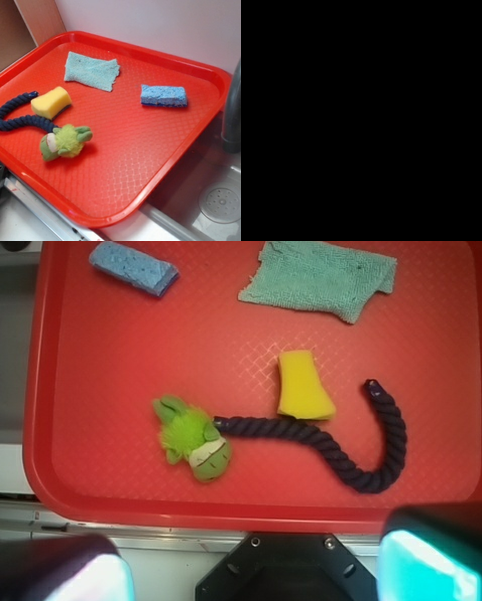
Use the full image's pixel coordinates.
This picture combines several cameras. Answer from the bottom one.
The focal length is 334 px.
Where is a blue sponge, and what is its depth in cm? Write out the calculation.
Pixel: (133, 265)
Edge pixels: (125, 282), (141, 251)
Span in the image = √((141 - 125)² + (282 - 251)²) = 35 px
Real span ≈ 2.9 cm
Depth = focal length × real span / span in the image = 334 × 2.9 / 35 = 27.7 cm
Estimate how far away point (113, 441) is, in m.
0.268
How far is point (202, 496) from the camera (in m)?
0.263
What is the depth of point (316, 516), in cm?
25.3
